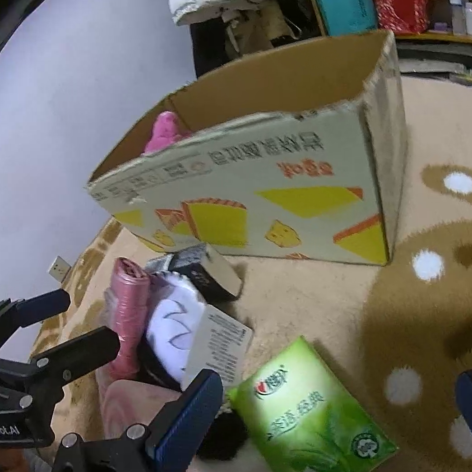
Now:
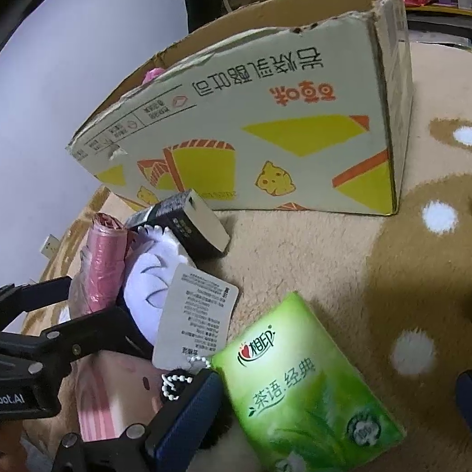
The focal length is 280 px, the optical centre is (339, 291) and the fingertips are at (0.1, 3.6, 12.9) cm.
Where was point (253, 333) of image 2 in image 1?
[267, 371]
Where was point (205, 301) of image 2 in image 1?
[226, 339]
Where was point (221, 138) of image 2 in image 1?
[234, 199]
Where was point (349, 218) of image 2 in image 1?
[349, 267]
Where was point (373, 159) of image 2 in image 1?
[368, 221]
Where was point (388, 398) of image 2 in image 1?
[381, 424]
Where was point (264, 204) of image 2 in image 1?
[273, 253]
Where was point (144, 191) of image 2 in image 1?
[160, 234]
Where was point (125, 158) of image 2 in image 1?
[143, 205]
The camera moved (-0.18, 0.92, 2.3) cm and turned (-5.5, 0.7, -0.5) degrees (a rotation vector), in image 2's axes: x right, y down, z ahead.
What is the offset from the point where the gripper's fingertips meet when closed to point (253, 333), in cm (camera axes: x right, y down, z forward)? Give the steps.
Same point in image 1: (267, 371)
Lens distortion: small
Corrected for the turn = (267, 371) rotated by (5.5, -0.7, 0.5) degrees = (264, 342)
Disparity in x = 264 - 253 = 11 px
Pixels from centre = 264 - 339 = -75 px
Depth = (focal length * move right - pixels from centre * move ahead) / disparity = (280 * (-0.18) - (-75) * 2.3) / 11 = (-50.4 - (-172.5)) / 11 = 122.1 / 11 = 11.1 cm
Right of the camera ≈ -3.6 cm
Down from the camera ≈ 1.7 cm
Offset = (right, down, depth) - fingertips = (-3.6, 1.7, 11.1) - (0.1, 3.6, 12.9) = (-3.7, -1.9, -1.8) cm
If I closed now, would that point be between the fingertips? no
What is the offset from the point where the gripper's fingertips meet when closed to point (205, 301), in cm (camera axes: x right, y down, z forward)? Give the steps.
Same point in image 1: (226, 339)
Lens distortion: large, but it mostly cancels out here
Corrected for the turn = (226, 339) rotated by (5.5, -0.7, 0.5) degrees = (223, 311)
Disparity in x = 223 - 205 = 18 px
Pixels from centre = 223 - 339 = -116 px
Depth = (focal length * move right - pixels from centre * move ahead) / disparity = (280 * (-0.18) - (-116) * 2.3) / 18 = (-50.4 - (-266.8)) / 18 = 216.4 / 18 = 12.0 cm
Right of the camera ≈ -6.2 cm
Down from the camera ≈ 0.4 cm
Offset = (right, down, depth) - fingertips = (-6.2, 0.4, 12.0) - (0.1, 3.6, 12.9) = (-6.3, -3.2, -0.9) cm
If I closed now, would that point be between the fingertips? no
